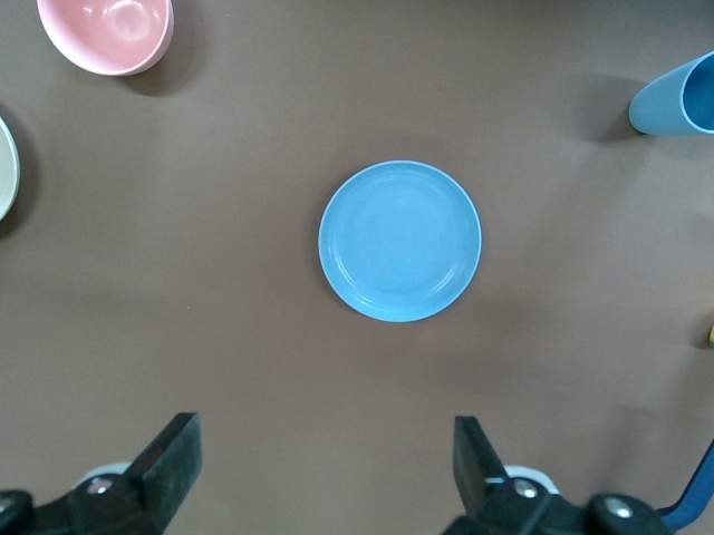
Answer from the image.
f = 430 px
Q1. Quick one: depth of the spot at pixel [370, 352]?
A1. 57.7 cm

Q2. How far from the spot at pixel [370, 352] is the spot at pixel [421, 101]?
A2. 32.4 cm

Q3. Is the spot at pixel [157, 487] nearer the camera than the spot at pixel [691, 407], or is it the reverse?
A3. The spot at pixel [157, 487]

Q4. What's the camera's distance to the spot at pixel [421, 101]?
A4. 51.6 cm

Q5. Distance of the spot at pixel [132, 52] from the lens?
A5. 49.0 cm

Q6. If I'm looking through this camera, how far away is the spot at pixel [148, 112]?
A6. 51.8 cm

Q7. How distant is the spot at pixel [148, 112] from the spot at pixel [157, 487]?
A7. 51.2 cm

